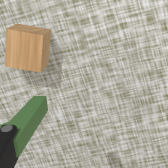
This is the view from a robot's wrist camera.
the block at 27,47/the spot at 4,91 closer to camera = block at 27,47
distance from camera to the spot at 121,100 (cm) = 23
lens-to-spot at 142,58 distance (cm) = 21
